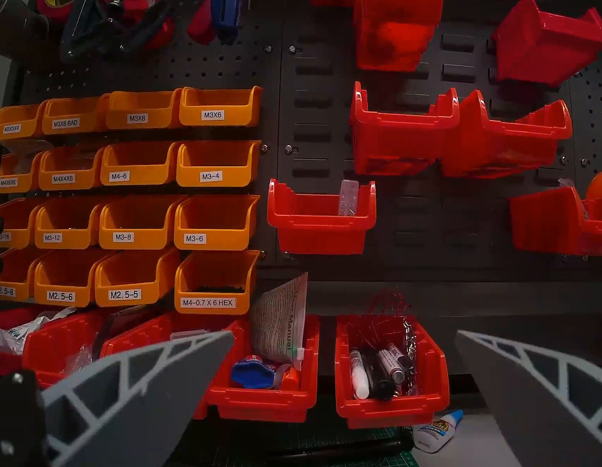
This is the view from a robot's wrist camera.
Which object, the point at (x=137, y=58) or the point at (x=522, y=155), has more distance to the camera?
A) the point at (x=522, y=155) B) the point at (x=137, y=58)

B) the point at (x=137, y=58)

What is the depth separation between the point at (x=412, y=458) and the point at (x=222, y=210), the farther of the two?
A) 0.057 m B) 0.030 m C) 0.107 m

C) 0.107 m

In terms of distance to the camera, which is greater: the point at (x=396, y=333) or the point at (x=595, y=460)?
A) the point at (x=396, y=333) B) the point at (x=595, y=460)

A) the point at (x=396, y=333)

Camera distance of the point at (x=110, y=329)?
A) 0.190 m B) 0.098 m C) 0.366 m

C) 0.366 m

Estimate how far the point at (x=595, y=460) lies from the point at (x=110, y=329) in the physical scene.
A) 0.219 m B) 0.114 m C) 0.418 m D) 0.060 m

C) 0.418 m

